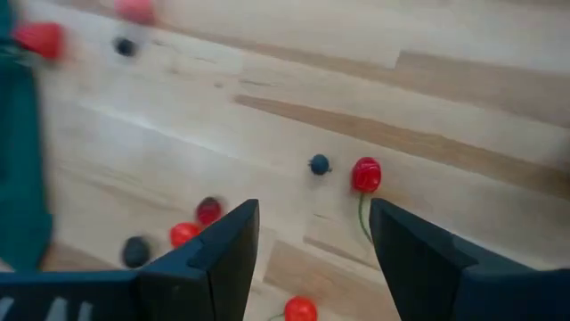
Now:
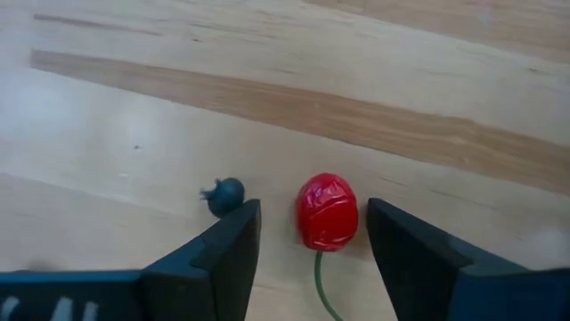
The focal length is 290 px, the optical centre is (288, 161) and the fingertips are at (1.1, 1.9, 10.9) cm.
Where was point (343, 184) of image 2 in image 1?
[375, 162]
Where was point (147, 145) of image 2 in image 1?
[283, 140]
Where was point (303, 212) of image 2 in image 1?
[355, 173]
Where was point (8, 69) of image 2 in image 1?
[224, 103]
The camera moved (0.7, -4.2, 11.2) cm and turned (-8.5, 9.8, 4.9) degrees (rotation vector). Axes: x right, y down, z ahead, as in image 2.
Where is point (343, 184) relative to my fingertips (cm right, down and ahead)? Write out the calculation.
Match in image 1: (375, 162)
Lens distortion: small
With the camera's turn undone = (375, 162) rotated by (8.5, -9.8, -4.9) degrees = (322, 114)
Shift in y = 114 - 184 = -70 px
Pixels from centre = 114 - 161 = -47 px
Depth = (focal length · move down - pixels from centre · move ahead) / shift = (290 · (-4.2) - (-47) · 11.2) / (-70) = (-1218 - (-526.4)) / (-70) = -691.6 / (-70) = 9.9 cm
Right of the camera = (x - centre x) · depth / focal length = (343 - 288) · 9.9 / 290 = 1.9 cm
Down from the camera = (y - centre y) · depth / focal length = (184 - 161) · 9.9 / 290 = 0.8 cm
From the fingertips = (right, down, depth) - fingertips = (1.9, 0.8, 9.9) - (1.1, 1.9, 10.9) = (0.8, -1.1, -1.0) cm
Would the fingertips close on that exact spot? maybe
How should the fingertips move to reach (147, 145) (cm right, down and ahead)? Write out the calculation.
Match in image 1: (283, 140)
Lens distortion: small
With the camera's turn undone = (283, 140) rotated by (8.5, -9.8, -4.9) degrees = (228, 98)
Shift in x = 228 - 147 = 81 px
Pixels from centre = 228 - 288 = -60 px
Depth = (focal length · move right - pixels from centre · move ahead) / shift = (290 · 0.7 - (-60) · 11.2) / 81 = (203 - (-672)) / 81 = 875 / 81 = 10.8 cm
Right of the camera = (x - centre x) · depth / focal length = (147 - 288) · 10.8 / 290 = -5.3 cm
Down from the camera = (y - centre y) · depth / focal length = (145 - 161) · 10.8 / 290 = -0.6 cm
From the fingertips = (right, down, depth) - fingertips = (-5.3, -0.6, 10.8) - (1.1, 1.9, 10.9) = (-6.4, -2.5, -0.1) cm
Would the fingertips close on that exact spot? no
